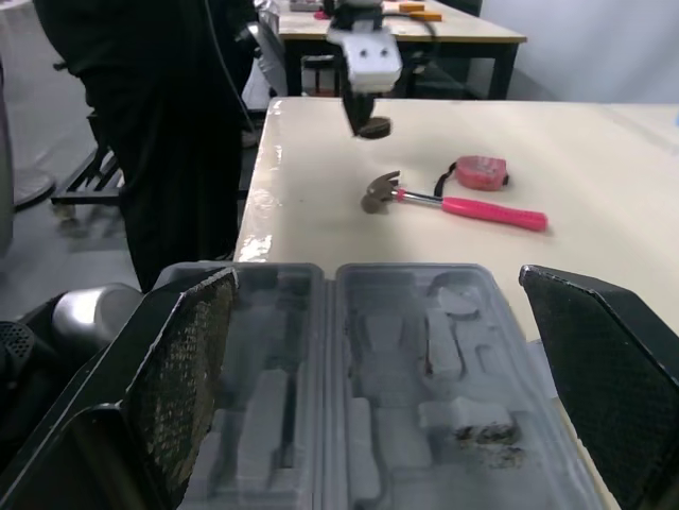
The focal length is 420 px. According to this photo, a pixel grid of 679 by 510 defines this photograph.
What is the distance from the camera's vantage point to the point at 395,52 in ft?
1.11

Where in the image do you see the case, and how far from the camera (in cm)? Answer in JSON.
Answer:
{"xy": [370, 405], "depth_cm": 23.4}

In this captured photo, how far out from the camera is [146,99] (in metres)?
0.81

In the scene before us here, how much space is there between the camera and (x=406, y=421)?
227 mm

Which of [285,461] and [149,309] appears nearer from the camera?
[149,309]

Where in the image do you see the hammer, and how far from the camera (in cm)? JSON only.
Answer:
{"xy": [456, 202], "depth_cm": 40.8}

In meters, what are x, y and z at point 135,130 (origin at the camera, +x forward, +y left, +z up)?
(0.829, 0.415, 0.252)

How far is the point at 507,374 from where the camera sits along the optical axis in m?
0.25

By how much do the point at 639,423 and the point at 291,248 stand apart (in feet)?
1.06

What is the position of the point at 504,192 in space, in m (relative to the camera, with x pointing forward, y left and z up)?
(0.464, -0.182, 0.070)

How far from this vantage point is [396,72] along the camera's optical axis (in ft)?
1.09

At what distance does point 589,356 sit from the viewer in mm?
75

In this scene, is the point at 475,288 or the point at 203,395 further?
the point at 475,288

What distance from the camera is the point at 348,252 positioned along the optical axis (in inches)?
14.42

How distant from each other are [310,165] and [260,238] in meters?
0.16

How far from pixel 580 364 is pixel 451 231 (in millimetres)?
328

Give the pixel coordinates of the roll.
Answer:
(372, 131)

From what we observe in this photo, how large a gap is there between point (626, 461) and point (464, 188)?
1.384 ft

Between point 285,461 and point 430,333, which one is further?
point 430,333

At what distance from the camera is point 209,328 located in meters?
0.08
